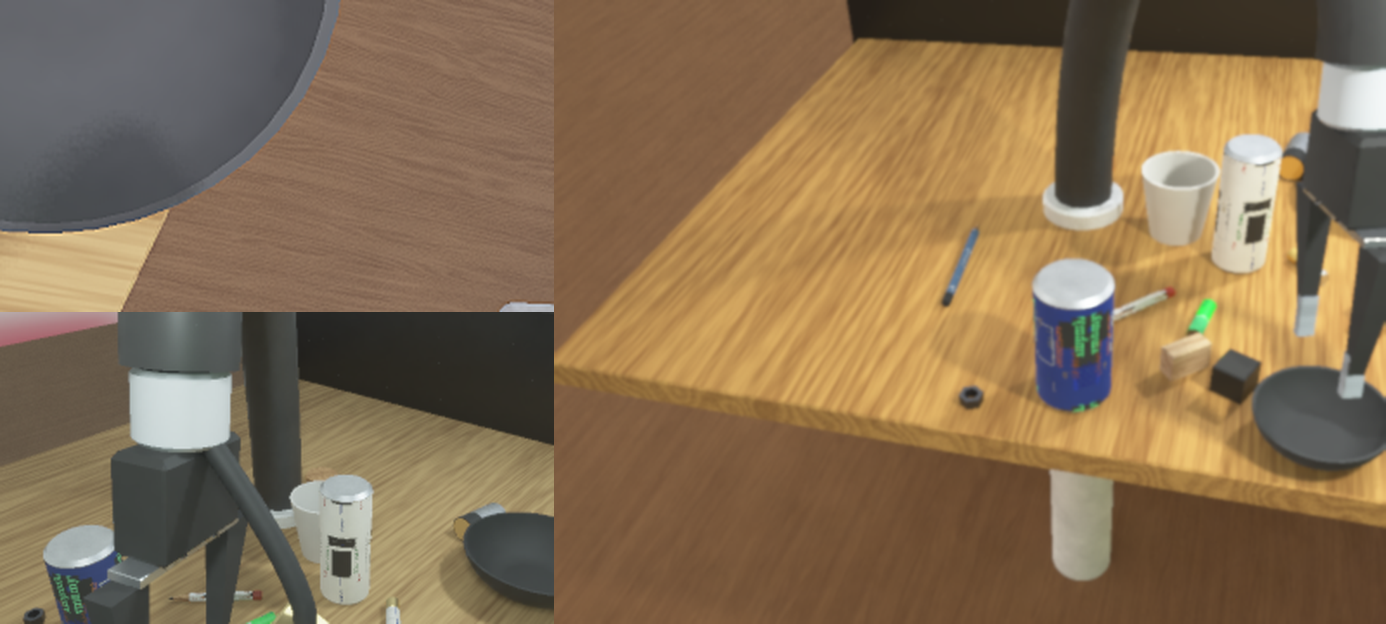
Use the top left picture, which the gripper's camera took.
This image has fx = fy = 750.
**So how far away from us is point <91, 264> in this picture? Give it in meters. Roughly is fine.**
Around 0.22 meters.

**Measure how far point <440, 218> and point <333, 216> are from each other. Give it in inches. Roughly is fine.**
Around 7 inches.

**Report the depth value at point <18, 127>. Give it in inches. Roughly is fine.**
Around 7 inches.

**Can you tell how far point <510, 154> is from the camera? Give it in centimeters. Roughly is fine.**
Around 118 centimeters.

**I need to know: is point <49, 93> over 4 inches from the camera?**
Yes.

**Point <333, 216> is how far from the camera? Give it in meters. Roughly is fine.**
Around 1.16 meters.

